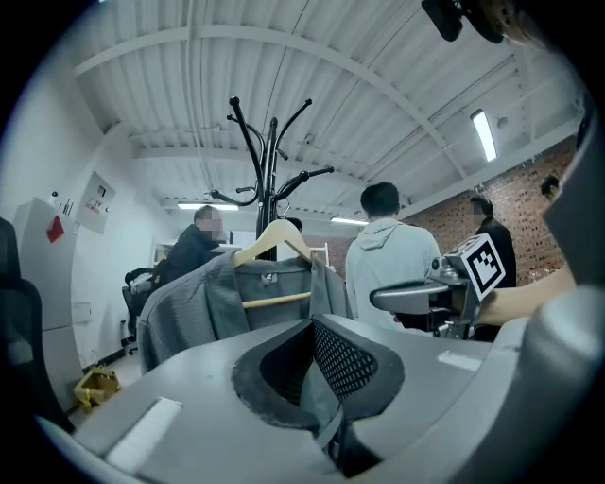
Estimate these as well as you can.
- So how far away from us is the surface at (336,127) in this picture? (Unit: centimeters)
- 141.8 centimeters.
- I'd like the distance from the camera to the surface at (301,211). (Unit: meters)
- 3.415 meters.
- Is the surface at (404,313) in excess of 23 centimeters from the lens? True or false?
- False.
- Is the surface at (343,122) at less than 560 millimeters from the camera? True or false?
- False.
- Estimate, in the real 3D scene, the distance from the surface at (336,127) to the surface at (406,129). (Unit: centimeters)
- 93.6 centimeters.
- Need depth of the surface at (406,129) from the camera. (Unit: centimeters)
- 130.0 centimeters.
